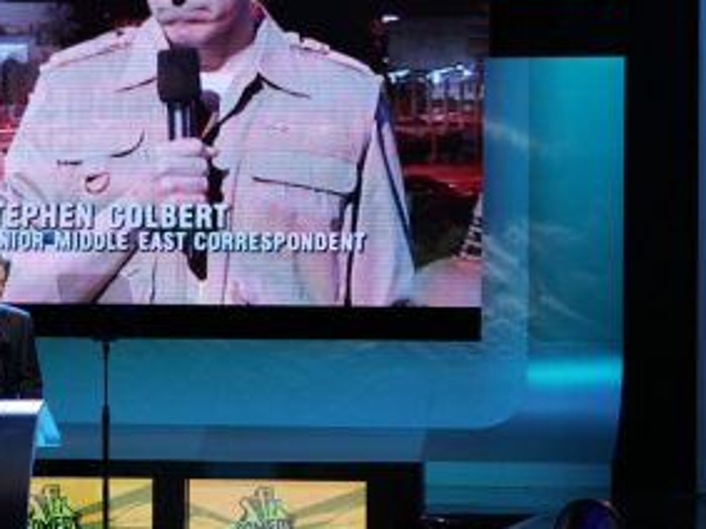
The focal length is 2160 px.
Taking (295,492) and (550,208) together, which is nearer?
(295,492)

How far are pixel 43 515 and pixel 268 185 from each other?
2.38 metres

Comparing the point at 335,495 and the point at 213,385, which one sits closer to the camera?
the point at 335,495

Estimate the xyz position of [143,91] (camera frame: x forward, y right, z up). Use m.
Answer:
(11.49, -1.11, 0.92)

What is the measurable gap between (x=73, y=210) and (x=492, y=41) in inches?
94.9

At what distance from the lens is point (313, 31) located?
11.3 meters

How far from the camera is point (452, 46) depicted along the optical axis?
11257 millimetres

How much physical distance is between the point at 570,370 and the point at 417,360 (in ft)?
2.78

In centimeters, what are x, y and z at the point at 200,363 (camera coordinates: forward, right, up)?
(1197, -84, -54)

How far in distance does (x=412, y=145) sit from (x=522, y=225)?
2.52 feet

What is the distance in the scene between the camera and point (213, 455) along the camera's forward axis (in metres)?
11.4

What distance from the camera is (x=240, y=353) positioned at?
470 inches

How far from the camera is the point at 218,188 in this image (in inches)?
450

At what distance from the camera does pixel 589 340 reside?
11.7 metres

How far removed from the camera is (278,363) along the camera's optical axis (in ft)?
39.0

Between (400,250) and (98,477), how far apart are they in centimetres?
230

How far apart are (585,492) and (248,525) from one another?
2.13m

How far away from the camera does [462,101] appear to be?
11290 mm

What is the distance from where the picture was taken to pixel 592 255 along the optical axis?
38.3 ft

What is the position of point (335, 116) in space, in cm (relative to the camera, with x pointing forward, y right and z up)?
(1139, -9, 78)
